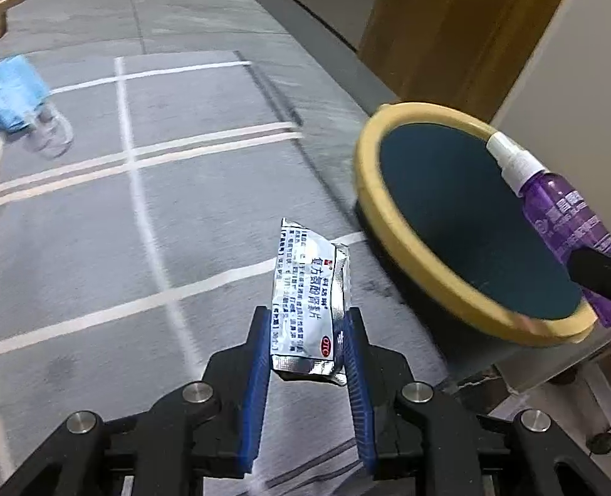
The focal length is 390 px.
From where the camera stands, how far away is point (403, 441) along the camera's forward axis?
69 millimetres

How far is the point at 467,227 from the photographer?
44.6 cm

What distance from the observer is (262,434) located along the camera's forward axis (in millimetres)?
172

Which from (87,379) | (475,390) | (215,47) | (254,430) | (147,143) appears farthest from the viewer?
(215,47)

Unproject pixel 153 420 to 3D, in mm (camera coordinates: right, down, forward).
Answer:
(-32, 36, 70)

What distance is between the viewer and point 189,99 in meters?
0.321

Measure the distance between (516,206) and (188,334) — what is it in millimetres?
368

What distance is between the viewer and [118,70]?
32.7 centimetres

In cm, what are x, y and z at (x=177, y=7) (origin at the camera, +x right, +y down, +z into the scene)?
(-41.9, -77.0, 101.5)

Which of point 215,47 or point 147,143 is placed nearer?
point 147,143

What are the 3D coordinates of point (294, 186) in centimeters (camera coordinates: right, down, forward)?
(-0.8, -4.6, 28.3)

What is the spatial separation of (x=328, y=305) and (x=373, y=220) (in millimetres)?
131

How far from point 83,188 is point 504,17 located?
0.607 m

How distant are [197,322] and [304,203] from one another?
0.118m

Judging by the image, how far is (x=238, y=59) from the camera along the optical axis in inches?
15.07

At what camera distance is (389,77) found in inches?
28.70

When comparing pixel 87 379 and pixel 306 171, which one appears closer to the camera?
pixel 87 379

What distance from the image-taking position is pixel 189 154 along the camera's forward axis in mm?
279

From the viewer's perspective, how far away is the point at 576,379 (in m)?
0.495

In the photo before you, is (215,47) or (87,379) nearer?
(87,379)

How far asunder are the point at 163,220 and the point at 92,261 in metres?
0.054

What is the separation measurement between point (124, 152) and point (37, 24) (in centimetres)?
102.9

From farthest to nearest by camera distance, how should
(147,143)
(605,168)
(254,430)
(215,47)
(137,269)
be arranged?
(215,47), (605,168), (147,143), (137,269), (254,430)
